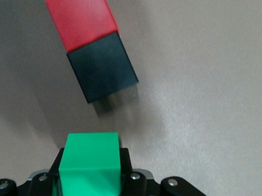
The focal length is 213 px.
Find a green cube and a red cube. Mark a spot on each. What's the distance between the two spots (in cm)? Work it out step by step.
Green cube: at (90, 180), depth ≈ 11.7 cm
Red cube: at (81, 13), depth ≈ 12.2 cm
Difference in the image plane ≈ 9.4 cm
Depth difference = 12.2 - 11.7 = 0.5 cm
Straight-line distance = sqrt(difference in the image plane^2 + depth difference^2) = sqrt(9.4^2 + 0.5^2) = 9.4 cm
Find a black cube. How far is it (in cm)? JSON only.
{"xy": [103, 69], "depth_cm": 12.7}
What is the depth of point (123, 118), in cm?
16.5
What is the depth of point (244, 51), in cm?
15.6
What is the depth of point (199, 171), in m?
0.17
